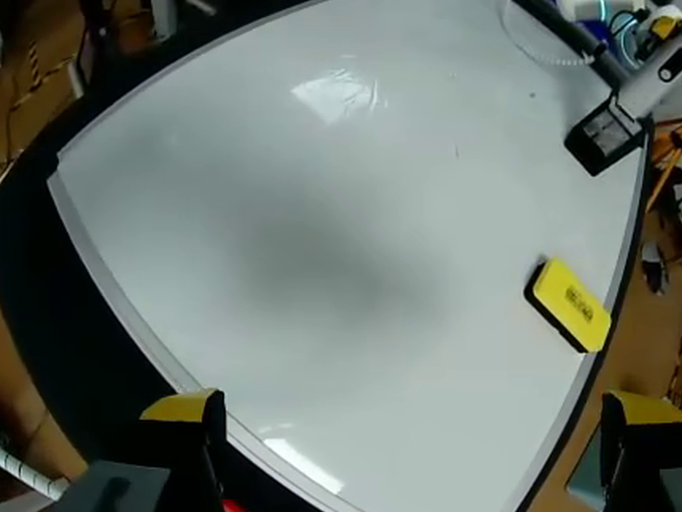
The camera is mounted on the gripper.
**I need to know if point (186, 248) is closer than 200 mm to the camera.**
No.

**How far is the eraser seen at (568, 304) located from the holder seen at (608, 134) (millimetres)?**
266 mm.

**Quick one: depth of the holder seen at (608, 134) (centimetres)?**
32.8 cm.

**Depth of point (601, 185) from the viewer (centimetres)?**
37.3 cm.

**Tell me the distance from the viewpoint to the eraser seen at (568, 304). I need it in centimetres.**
27.2 cm.

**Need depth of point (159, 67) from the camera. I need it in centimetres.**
31.5 cm.

